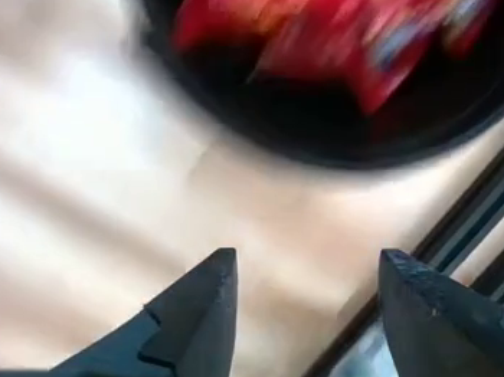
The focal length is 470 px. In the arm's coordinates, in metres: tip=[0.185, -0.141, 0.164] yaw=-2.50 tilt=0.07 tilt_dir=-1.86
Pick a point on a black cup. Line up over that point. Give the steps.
Black cup: pixel (301, 120)
Going straight down, the gripper lands at: (278, 135)
Error right in the image ≈ 0.004 m
Error up in the image ≈ 0.022 m
Image right, in the arm's axes = (cos(yaw), sin(yaw)) = (cos(-2.50), sin(-2.50)) = (-0.801, -0.598)
Image up, in the arm's axes = (-sin(yaw), cos(yaw)) = (0.598, -0.801)
Move = error right * image right + error up * image up = 0.004 * (-0.801, -0.598) + 0.022 * (0.598, -0.801) = (0.010, -0.020) m
Goal = tip + move = (0.185, -0.141) + (0.010, -0.020) = (0.195, -0.161) m
Distance to move = sqrt(0.010^2 + (-0.020)^2) = 0.022 m
Lined up before the move (within 0.02 m)? 0.022 >= 0.02, so no
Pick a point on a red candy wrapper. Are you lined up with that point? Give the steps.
Red candy wrapper: pixel (346, 3)
Going straight down, the gripper lands at: (278, 135)
Error right in the image ≈ 0.022 m
Error up in the image ≈ 0.066 m
Image right, in the arm's axes = (cos(yaw), sin(yaw)) = (cos(-2.50), sin(-2.50)) = (-0.801, -0.598)
Image up, in the arm's axes = (-sin(yaw), cos(yaw)) = (0.598, -0.801)
Move = error right * image right + error up * image up = 0.022 * (-0.801, -0.598) + 0.066 * (0.598, -0.801) = (0.022, -0.066) m
Goal = tip + move = (0.185, -0.141) + (0.022, -0.066) = (0.207, -0.207) m
Distance to move = sqrt(0.022^2 + (-0.066)^2) = 0.070 m
Lined up (within 0.02 m)? 0.070 >= 0.02, so no
